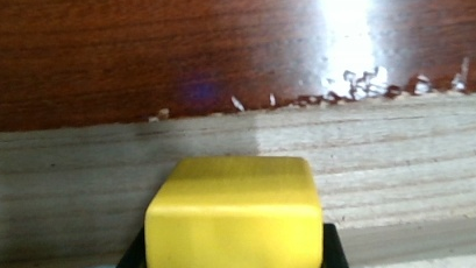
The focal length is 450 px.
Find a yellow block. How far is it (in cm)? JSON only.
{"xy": [232, 221], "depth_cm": 12.9}
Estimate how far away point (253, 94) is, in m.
0.13
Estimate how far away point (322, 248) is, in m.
0.14
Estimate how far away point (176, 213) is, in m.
0.13
